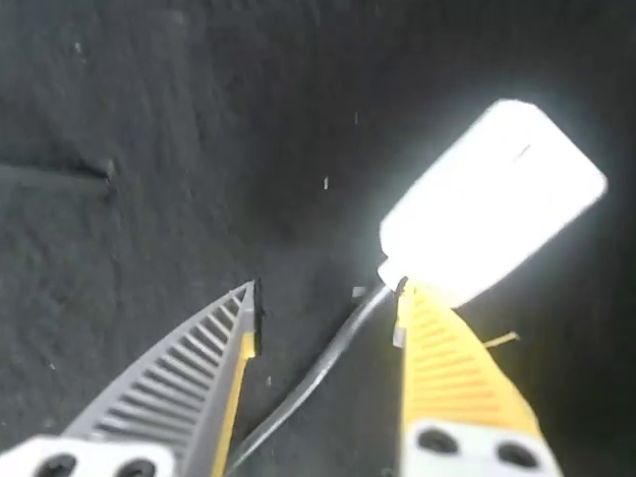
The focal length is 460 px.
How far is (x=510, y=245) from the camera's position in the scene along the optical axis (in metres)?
0.12

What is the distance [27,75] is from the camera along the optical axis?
0.13 meters

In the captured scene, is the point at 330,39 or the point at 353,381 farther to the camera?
the point at 353,381

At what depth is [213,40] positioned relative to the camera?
0.13 m

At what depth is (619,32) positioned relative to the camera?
12.3 centimetres

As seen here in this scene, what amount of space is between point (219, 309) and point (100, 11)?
9.0 centimetres

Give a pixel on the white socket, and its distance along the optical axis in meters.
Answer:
(493, 202), 0.115 meters

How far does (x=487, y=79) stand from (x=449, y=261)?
0.169 feet

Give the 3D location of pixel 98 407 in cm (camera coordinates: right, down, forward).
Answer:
(-3.9, 3.0, 8.2)

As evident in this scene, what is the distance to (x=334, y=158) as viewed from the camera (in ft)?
0.44

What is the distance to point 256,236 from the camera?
0.466ft

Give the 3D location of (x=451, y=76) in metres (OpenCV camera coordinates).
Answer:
(0.037, -0.044, 0.128)

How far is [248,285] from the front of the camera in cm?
12.1

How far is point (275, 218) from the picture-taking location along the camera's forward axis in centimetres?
14.0

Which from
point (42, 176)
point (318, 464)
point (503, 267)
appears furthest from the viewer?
point (318, 464)

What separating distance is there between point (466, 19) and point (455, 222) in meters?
0.06

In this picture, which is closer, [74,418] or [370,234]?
[370,234]

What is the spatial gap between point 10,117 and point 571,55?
0.525ft
